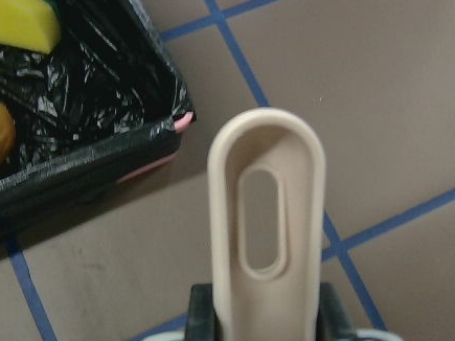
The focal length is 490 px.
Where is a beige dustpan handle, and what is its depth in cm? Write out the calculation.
Location: (266, 307)
Endpoints: (213, 274), (319, 274)
Apparent span = 319 - 213 = 106 px
Real span ≈ 3.1 cm
Depth = focal length * real span / apparent span = 490 * 3.1 / 106 = 14.3 cm
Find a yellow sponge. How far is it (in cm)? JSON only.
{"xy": [17, 19], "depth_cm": 38.7}
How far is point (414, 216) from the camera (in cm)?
42.1
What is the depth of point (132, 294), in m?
0.388
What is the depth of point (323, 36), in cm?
45.3
